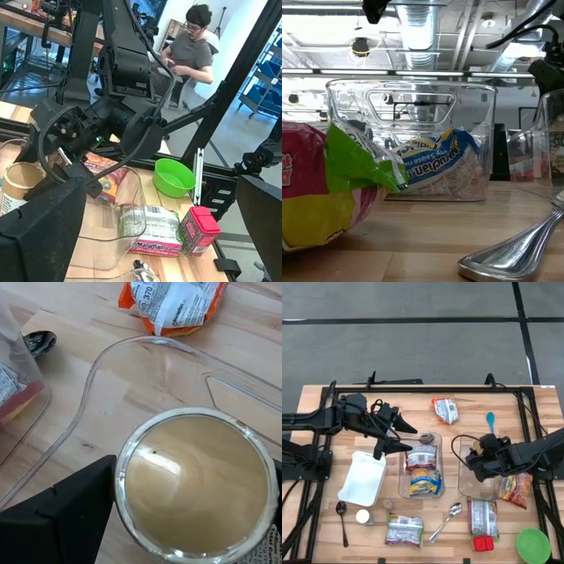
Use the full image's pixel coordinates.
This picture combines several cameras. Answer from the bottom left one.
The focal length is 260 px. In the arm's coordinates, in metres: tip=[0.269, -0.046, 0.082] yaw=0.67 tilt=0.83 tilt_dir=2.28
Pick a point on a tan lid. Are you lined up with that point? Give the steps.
Tan lid: at (194, 477)
Where the gripper would land if lowered vertically: (191, 467)
Offset right in the image ≈ 0.001 m
Offset up in the image ≈ -0.011 m
Image right, in the arm's axes = (cos(yaw), sin(yaw)) = (cos(0.67), sin(0.67)) = (0.784, 0.621)
Image up, in the arm's axes = (-sin(yaw), cos(yaw)) = (-0.621, 0.784)
Move = offset right × image right + offset up × image up = 0.001 × (0.784, 0.621) + (-0.011) × (-0.621, 0.784) = (0.008, -0.008) m
New position = tip + move = (0.269, -0.046) + (0.008, -0.008) = (0.277, -0.054) m
Length of the move = √(0.008² + (-0.008)²) = 0.011 m
Lined up (within 0.02 m)? 0.011 < 0.02, so yes
